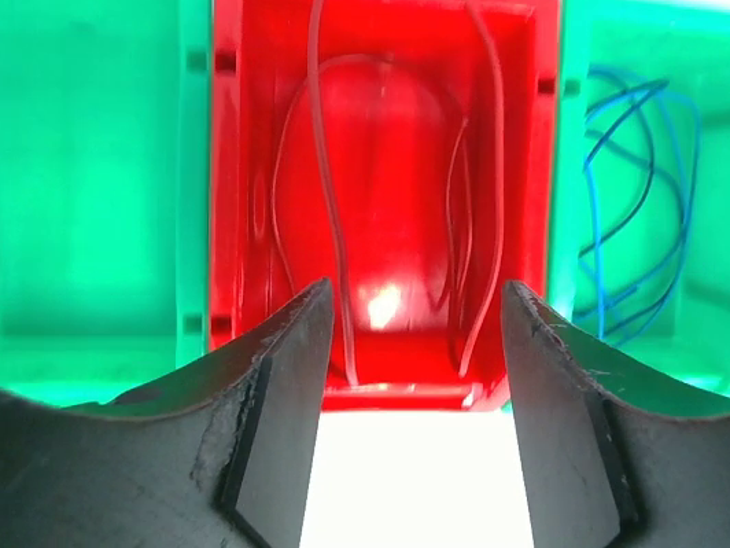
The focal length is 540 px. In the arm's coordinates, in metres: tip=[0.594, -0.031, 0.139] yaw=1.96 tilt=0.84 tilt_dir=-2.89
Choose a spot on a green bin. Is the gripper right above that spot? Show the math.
Green bin: at (95, 36)
Going straight down, the gripper lands at: (384, 245)
Gap right in the picture: about -0.126 m
Gap up in the picture: about 0.095 m
Picture right, in the arm's axes = (cos(yaw), sin(yaw)) = (cos(1.96), sin(1.96)) = (-0.379, 0.925)
Picture up, in the arm's axes = (-sin(yaw), cos(yaw)) = (-0.925, -0.379)
Move = gap right * picture right + gap up * picture up = -0.126 * (-0.379, 0.925) + 0.095 * (-0.925, -0.379) = (-0.040, -0.153) m
Goal = tip + move = (0.594, -0.031) + (-0.040, -0.153) = (0.554, -0.184) m
Length of the move = sqrt((-0.040)^2 + (-0.153)^2) = 0.158 m
Lined up (within 0.02 m)? 0.158 >= 0.02, so no
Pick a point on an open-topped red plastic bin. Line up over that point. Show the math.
Open-topped red plastic bin: at (391, 129)
Going straight down, the gripper lands at: (384, 245)
Gap right in the picture: about 0.004 m
Gap up in the picture: about 0.055 m
Picture right, in the arm's axes = (cos(yaw), sin(yaw)) = (cos(1.96), sin(1.96)) = (-0.379, 0.925)
Picture up, in the arm's axes = (-sin(yaw), cos(yaw)) = (-0.925, -0.379)
Move = gap right * picture right + gap up * picture up = 0.004 * (-0.379, 0.925) + 0.055 * (-0.925, -0.379) = (-0.052, -0.017) m
Goal = tip + move = (0.594, -0.031) + (-0.052, -0.017) = (0.542, -0.048) m
Length of the move = sqrt((-0.052)^2 + (-0.017)^2) = 0.055 m
Lined up already (within 0.02 m)? 0.055 >= 0.02, so no
